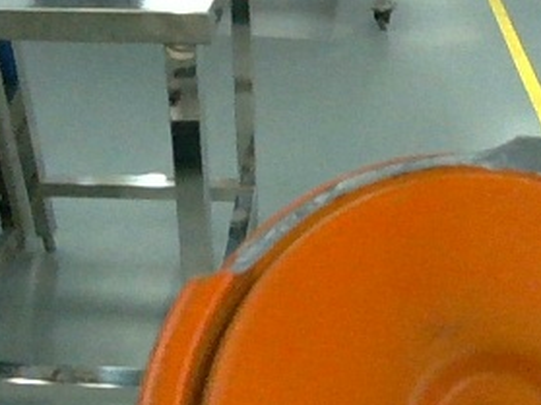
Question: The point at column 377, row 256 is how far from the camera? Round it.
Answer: around 8 cm

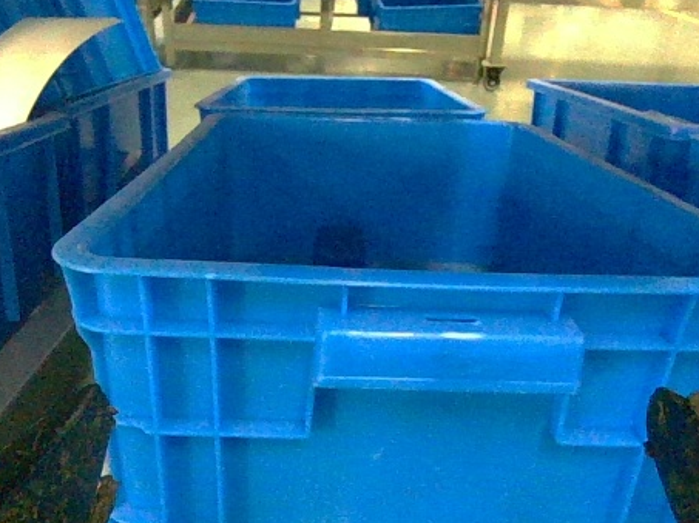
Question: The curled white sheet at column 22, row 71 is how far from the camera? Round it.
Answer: around 55 cm

